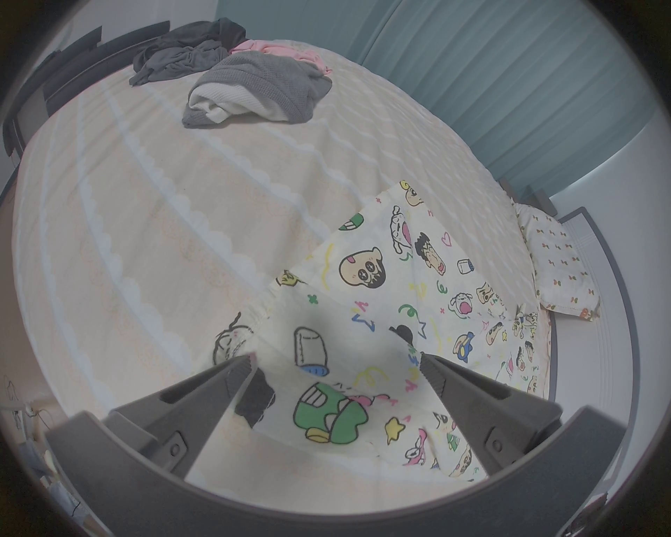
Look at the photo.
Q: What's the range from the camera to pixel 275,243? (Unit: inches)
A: Pixel 275,243 sits about 5.7 inches away.
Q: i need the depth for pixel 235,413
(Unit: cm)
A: 8.3 centimeters, roughly.
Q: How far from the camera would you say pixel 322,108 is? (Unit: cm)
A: Close to 26.3 centimeters.
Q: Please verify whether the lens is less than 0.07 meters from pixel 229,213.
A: No
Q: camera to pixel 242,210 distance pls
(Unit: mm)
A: Pixel 242,210 sits about 145 millimeters away.
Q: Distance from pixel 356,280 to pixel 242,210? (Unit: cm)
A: 11.9 centimeters or so.
